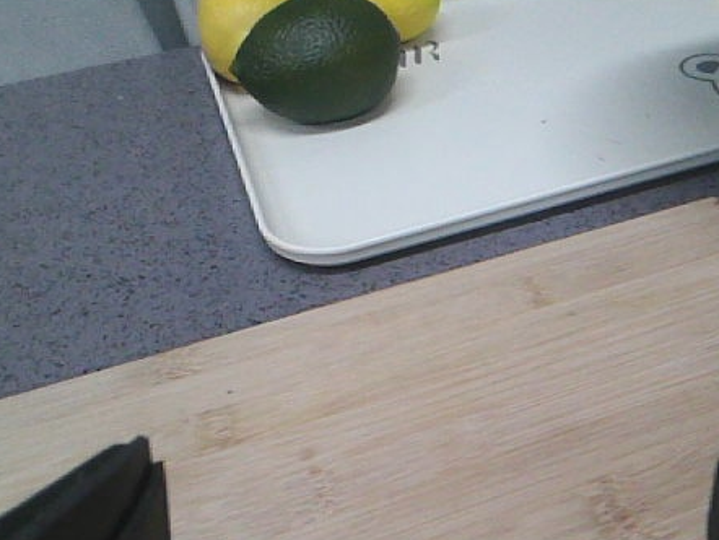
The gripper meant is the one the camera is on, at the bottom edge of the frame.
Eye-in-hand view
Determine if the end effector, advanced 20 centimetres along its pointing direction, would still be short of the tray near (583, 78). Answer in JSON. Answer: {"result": true}
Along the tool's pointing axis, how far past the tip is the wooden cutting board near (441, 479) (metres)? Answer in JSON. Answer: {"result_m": 0.109}
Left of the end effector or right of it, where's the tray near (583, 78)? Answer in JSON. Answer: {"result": "right"}
